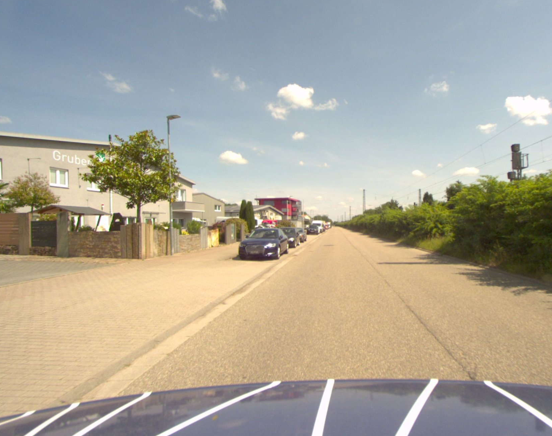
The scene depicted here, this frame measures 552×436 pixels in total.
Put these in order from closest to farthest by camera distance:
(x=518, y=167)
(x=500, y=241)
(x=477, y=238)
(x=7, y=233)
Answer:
1. (x=500, y=241)
2. (x=477, y=238)
3. (x=7, y=233)
4. (x=518, y=167)

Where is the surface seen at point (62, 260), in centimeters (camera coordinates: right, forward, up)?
(-867, 1473, -184)

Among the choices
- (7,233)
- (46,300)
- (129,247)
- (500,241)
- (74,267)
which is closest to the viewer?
(46,300)

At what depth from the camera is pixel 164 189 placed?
1450 centimetres

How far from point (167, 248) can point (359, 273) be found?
9.64 meters

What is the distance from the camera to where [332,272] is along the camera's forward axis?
34.5ft

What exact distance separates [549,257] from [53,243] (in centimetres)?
1863

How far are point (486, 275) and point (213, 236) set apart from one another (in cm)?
1626

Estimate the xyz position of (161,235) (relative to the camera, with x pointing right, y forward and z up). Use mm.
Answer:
(-4968, 15140, -808)

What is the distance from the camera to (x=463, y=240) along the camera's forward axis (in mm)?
12203

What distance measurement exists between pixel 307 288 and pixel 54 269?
9428 mm

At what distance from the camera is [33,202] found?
17.1 m

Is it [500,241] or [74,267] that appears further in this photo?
[74,267]

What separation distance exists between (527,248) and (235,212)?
68.7 metres

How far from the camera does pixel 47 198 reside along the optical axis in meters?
17.2

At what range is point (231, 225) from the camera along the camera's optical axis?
24281 millimetres

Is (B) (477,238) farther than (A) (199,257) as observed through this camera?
No

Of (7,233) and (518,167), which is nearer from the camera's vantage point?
(7,233)

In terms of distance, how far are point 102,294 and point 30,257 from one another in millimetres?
10253

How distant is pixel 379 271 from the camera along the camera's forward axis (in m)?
9.96

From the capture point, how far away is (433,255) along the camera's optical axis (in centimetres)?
1338

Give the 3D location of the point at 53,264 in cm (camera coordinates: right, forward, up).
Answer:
(-817, 1335, -183)

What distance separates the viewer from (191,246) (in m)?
18.0
